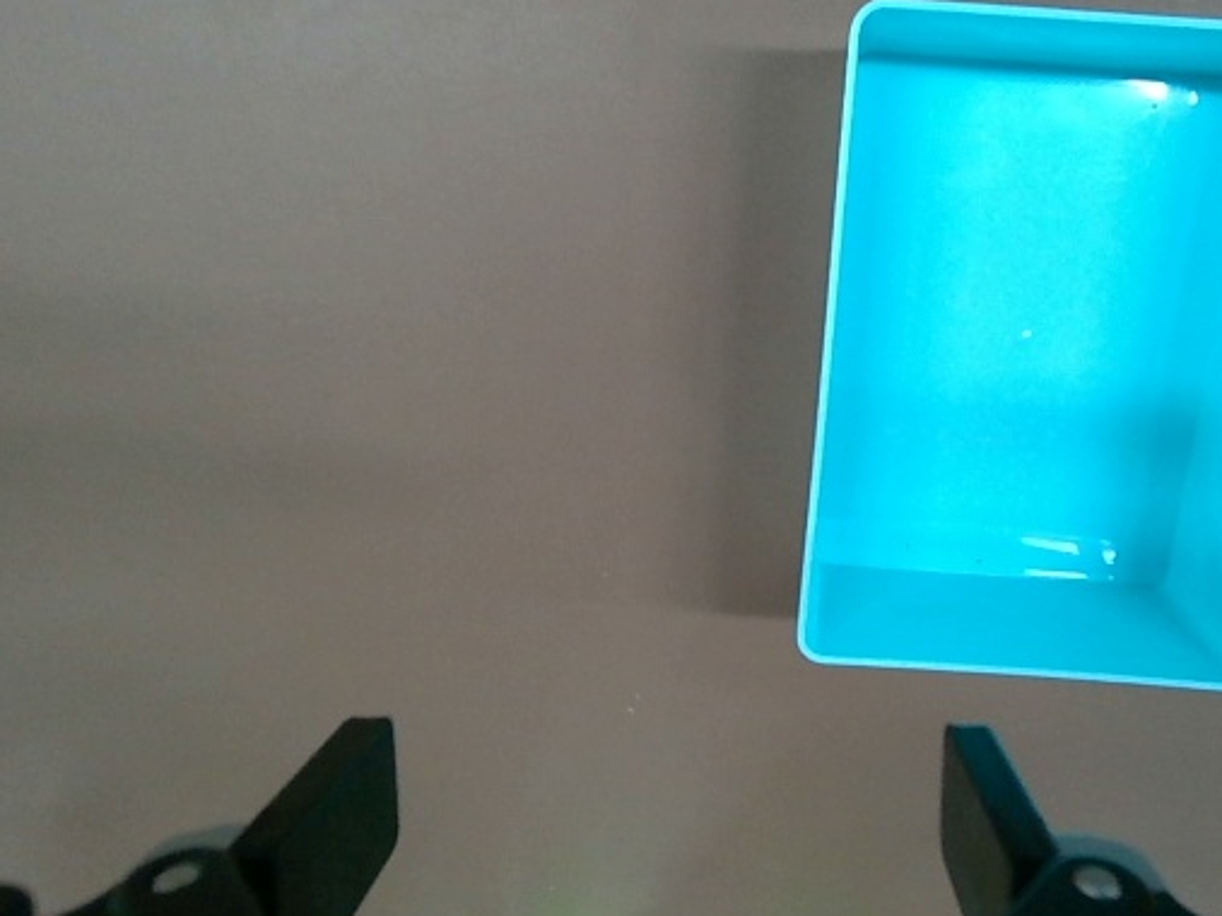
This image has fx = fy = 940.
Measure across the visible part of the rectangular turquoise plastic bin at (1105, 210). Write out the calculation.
True span ~ 31.6 cm
Opposite edges: (1071, 676), (1130, 16)
Span in the image = sqrt((1130 - 1071)**2 + (676 - 16)**2) = 663 px
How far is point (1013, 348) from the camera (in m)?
0.54
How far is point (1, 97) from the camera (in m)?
0.52
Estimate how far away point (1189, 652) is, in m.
0.49
